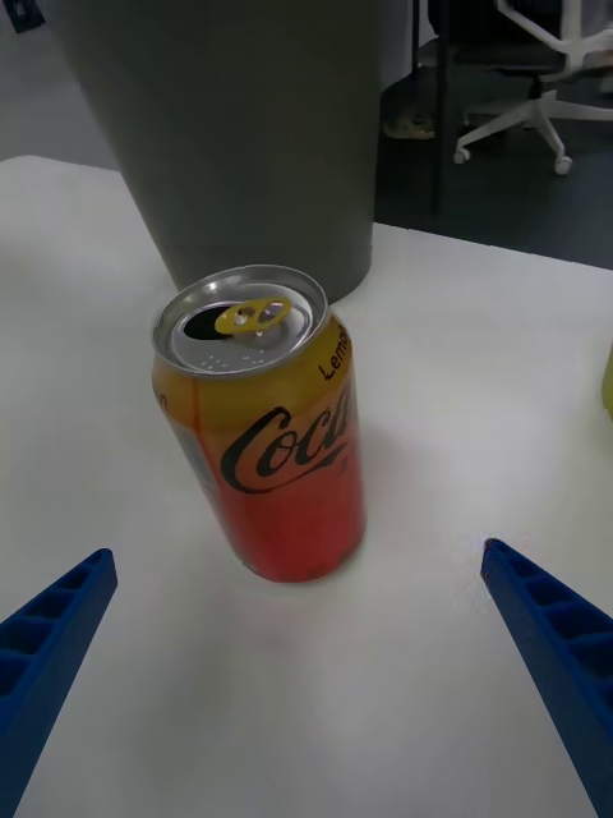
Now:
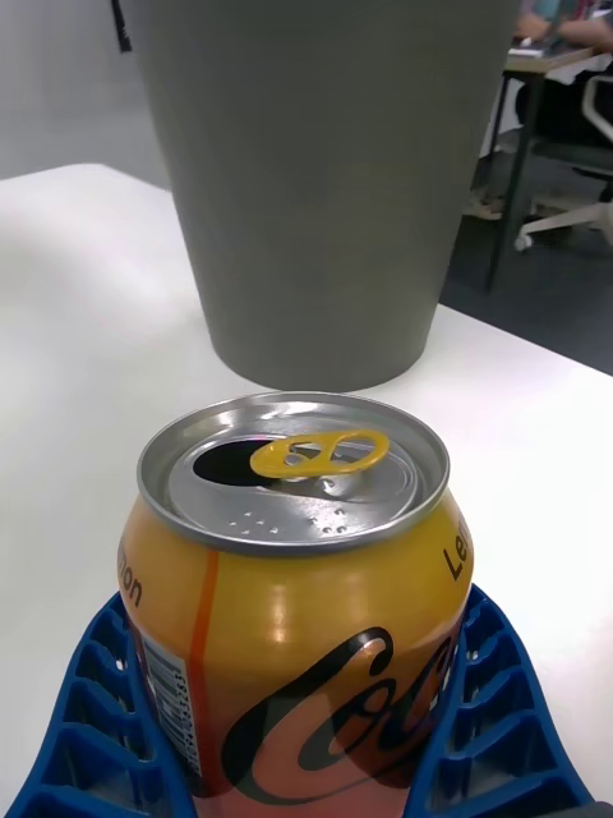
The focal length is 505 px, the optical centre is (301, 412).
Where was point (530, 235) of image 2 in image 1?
[467, 148]
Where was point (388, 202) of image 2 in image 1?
[308, 136]
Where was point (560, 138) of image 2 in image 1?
[478, 41]
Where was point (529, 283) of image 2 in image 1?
[473, 195]
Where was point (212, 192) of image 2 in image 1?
[157, 157]
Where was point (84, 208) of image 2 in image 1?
[32, 203]
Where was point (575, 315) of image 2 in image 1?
[522, 218]
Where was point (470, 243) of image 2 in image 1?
[410, 167]
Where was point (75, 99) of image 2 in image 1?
out of view
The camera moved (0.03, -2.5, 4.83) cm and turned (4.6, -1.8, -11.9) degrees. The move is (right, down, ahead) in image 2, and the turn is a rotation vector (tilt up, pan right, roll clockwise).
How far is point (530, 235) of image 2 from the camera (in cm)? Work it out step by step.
Same point in image 1: (467, 148)
Lens distortion: small
Corrected for the turn = (467, 148) rotated by (-4.6, 1.8, 11.9) degrees = (524, 234)
Parallax in x = 524 - 530 = -6 px, too small to triangulate
Estimated depth ≈ 207.7 cm
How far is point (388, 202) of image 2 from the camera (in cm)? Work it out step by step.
Same point in image 1: (308, 136)
Lens distortion: small
Corrected for the turn = (308, 136) rotated by (-4.6, 1.8, 11.9) degrees = (374, 194)
Parallax in x = 374 - 388 = -14 px
Pixels from centre = 374 - 301 = 73 px
Depth = (focal length × move right - pixels from centre × move ahead) / parallax = (505 × 0.03 - 73 × 4.83) / (-14) = (15.15 - 352.59) / (-14) = -337.44 / (-14) = 24.1 cm
